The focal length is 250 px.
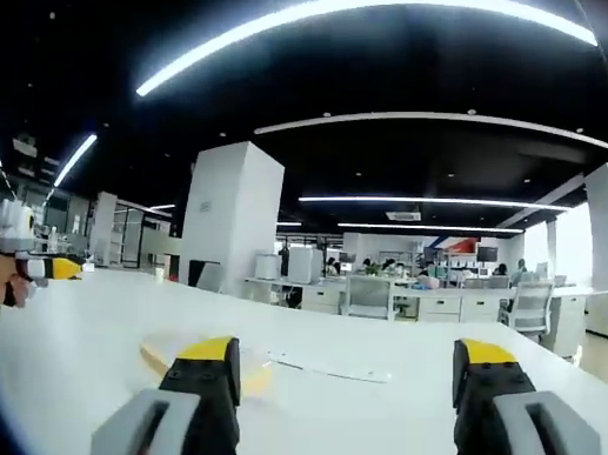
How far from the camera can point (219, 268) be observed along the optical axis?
188.4cm

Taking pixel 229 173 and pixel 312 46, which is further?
pixel 229 173

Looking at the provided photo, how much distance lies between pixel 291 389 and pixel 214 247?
3.118 m

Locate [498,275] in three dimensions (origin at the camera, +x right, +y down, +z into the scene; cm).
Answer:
(331.4, 83.2, 327.5)

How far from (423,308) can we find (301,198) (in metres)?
4.081

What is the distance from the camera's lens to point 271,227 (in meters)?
3.973

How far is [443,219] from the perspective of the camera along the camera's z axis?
5.112 meters

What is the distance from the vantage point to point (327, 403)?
31.1 cm

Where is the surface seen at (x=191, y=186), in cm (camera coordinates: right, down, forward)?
(-187.4, -67.3, 375.8)

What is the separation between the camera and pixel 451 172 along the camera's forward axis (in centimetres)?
359.3

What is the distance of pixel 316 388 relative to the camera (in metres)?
0.364

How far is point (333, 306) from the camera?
2.413 m

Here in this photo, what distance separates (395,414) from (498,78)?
9.368 ft

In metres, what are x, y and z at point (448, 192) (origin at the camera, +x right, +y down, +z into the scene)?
(2.849, -0.734, 4.315)

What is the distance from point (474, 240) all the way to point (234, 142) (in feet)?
17.083

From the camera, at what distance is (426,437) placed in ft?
0.640

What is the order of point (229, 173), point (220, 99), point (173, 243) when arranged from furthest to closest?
1. point (173, 243)
2. point (229, 173)
3. point (220, 99)

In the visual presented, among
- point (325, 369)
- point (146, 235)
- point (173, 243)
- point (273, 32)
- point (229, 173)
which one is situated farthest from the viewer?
point (146, 235)

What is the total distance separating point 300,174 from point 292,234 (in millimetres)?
1701

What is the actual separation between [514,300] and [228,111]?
3931 mm

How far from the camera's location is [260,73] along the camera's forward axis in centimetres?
230.0

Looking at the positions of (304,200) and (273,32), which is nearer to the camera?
(273,32)

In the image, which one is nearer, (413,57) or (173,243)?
(413,57)
